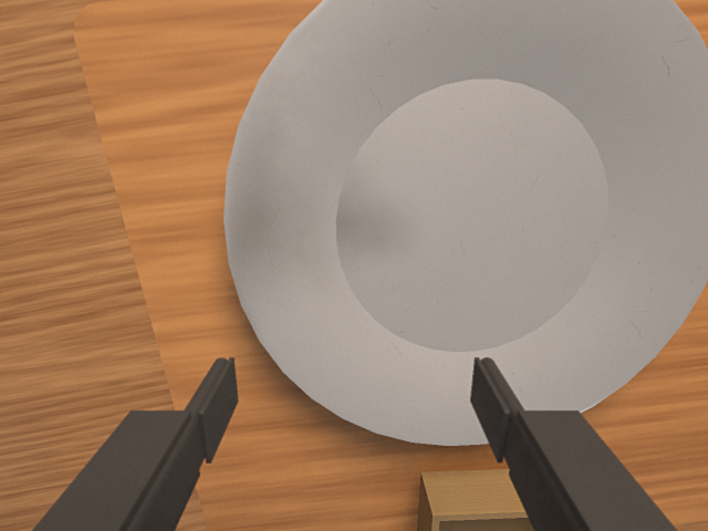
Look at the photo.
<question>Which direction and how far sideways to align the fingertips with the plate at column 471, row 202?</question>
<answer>right by 6.4 centimeters</answer>
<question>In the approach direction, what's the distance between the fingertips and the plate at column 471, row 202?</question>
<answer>10.4 centimeters</answer>
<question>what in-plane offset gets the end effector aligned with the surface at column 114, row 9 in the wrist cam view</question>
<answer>left by 11.3 centimeters and up by 13.4 centimeters</answer>
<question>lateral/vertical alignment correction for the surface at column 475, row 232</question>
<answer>right by 6.8 centimeters and up by 2.6 centimeters</answer>
